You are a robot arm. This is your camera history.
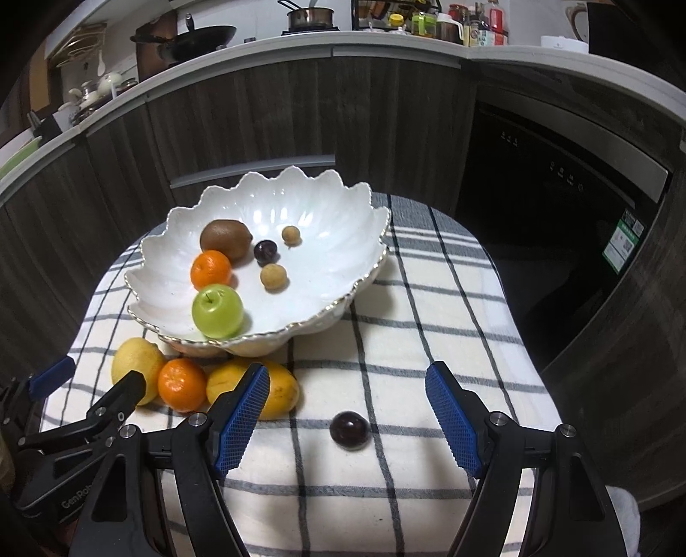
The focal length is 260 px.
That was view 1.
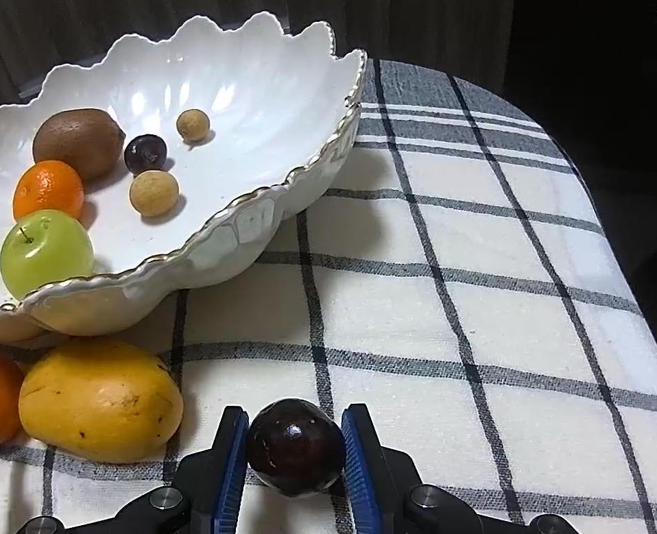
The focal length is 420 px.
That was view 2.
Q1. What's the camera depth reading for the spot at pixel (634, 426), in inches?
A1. roughly 5.2 inches

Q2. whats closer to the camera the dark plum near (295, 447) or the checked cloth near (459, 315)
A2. the dark plum

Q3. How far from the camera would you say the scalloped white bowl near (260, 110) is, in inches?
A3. roughly 10.7 inches

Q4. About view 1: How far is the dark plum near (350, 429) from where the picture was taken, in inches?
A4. roughly 6.3 inches

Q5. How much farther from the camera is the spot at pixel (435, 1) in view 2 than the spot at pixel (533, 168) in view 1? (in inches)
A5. 9.9 inches

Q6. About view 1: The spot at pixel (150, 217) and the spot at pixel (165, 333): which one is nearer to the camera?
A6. the spot at pixel (165, 333)

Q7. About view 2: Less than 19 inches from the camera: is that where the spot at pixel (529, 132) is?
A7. yes

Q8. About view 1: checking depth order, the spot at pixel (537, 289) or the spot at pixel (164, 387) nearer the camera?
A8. the spot at pixel (164, 387)

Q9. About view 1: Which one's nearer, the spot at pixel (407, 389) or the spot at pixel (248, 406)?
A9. the spot at pixel (248, 406)

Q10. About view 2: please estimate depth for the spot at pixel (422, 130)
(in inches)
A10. roughly 10.9 inches

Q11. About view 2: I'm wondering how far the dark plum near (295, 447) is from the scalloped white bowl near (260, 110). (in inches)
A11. roughly 9.1 inches

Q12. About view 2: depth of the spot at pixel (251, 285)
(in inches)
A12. roughly 7.7 inches

